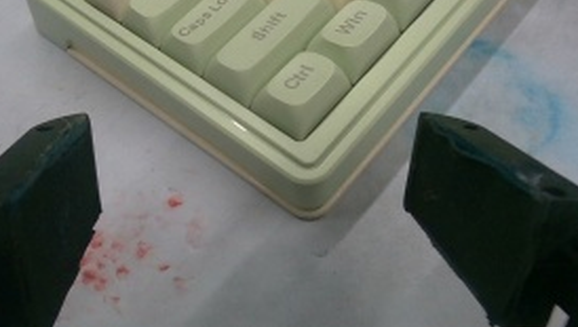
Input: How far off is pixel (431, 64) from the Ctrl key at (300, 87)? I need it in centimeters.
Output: 4.2 centimeters
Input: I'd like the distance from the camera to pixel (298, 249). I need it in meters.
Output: 0.130 meters
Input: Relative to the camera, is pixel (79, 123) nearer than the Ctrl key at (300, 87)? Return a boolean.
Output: True
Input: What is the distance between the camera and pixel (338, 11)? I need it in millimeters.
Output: 141 millimeters
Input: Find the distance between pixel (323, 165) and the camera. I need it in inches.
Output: 4.8 inches
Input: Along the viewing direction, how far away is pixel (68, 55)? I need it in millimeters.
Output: 178 millimeters
